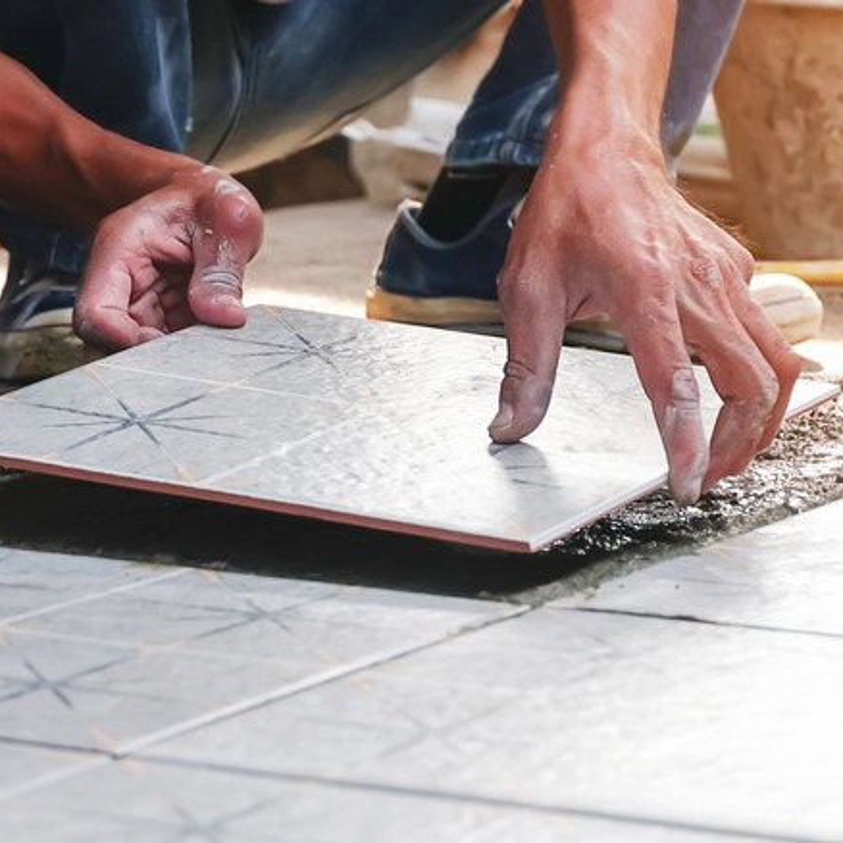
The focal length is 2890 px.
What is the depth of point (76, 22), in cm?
157.7
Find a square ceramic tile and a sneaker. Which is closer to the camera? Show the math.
Square ceramic tile: at (332, 432), depth ≈ 126.2 cm
Sneaker: at (474, 274), depth ≈ 174.7 cm
Comparison: 126.2 < 174.7
Closer to the camera: square ceramic tile
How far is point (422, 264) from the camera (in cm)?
176.0
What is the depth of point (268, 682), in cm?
106.1
